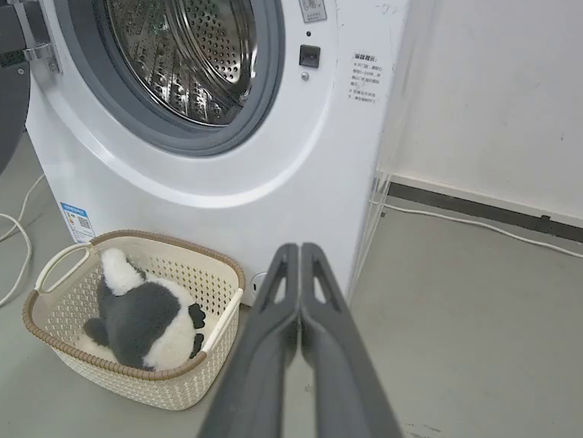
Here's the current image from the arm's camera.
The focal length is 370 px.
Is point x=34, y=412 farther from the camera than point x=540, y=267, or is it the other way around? point x=540, y=267
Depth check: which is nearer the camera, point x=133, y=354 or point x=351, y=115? point x=351, y=115
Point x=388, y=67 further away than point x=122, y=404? no
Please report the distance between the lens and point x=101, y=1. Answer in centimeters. 54.8 cm
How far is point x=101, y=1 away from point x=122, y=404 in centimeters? 61.2 cm
